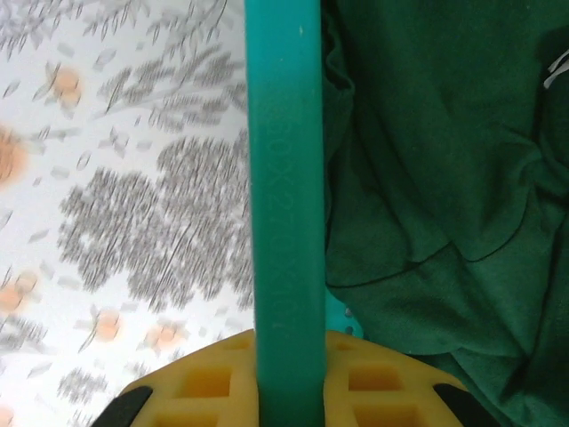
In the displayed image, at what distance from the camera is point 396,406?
2.28 inches

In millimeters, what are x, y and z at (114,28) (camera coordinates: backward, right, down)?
(-162, -82, -87)

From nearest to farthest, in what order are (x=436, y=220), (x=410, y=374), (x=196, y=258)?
(x=410, y=374)
(x=436, y=220)
(x=196, y=258)

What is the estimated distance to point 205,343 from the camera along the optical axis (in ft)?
0.583

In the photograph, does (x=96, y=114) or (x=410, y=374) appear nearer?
(x=410, y=374)

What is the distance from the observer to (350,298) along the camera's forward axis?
0.151 m

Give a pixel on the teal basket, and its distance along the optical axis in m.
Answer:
(283, 178), 0.063 m

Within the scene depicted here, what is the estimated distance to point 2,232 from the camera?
0.163 metres

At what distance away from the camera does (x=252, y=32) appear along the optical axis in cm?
6.1

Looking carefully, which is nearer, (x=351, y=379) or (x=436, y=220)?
(x=351, y=379)

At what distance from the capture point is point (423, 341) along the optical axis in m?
0.151

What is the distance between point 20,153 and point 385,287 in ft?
0.586

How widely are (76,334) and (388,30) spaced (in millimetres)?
202

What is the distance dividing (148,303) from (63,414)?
0.229 feet

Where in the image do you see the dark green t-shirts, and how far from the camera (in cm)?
(444, 222), 15.1 cm

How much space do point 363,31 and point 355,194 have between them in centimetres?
7.0

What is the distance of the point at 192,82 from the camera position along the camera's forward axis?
168 millimetres

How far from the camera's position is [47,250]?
16.6 cm

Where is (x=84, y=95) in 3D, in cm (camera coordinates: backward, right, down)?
(-16.3, -9.6, -5.6)
